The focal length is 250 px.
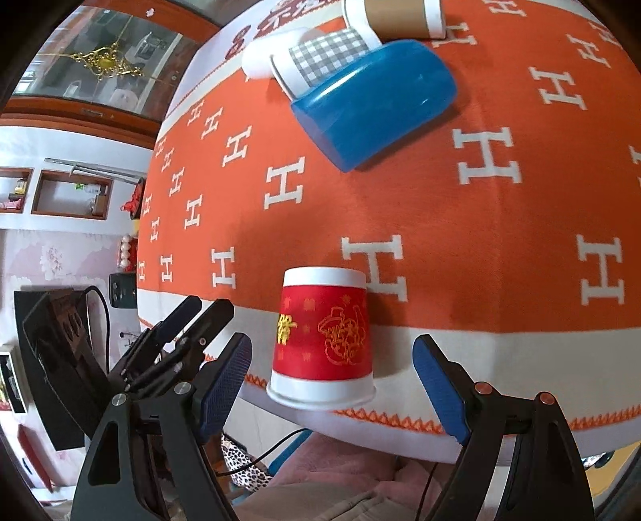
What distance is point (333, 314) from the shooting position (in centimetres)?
13.7

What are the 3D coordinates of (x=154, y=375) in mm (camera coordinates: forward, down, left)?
(116, 63, 111)

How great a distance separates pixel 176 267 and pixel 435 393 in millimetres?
389

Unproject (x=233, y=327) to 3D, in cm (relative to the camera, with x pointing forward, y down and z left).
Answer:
(26.0, 5.8, 11.0)

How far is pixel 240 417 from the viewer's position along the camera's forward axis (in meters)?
1.452

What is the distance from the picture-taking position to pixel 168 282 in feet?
1.166

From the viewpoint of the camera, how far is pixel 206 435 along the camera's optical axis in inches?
2.44

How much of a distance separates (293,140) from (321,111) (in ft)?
0.334

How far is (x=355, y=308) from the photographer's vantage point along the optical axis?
0.476 ft

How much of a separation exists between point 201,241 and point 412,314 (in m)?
0.278

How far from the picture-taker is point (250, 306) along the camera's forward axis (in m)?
0.246

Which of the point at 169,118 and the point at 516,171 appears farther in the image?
the point at 169,118

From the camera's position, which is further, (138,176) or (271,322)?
(138,176)

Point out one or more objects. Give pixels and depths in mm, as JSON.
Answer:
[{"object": "red paper cup", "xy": [323, 340], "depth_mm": 133}]

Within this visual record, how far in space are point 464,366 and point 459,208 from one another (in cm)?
10.9

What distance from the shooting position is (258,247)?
0.788ft

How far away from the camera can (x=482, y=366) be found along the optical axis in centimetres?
13.7

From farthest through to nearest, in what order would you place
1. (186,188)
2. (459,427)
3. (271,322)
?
(186,188), (271,322), (459,427)
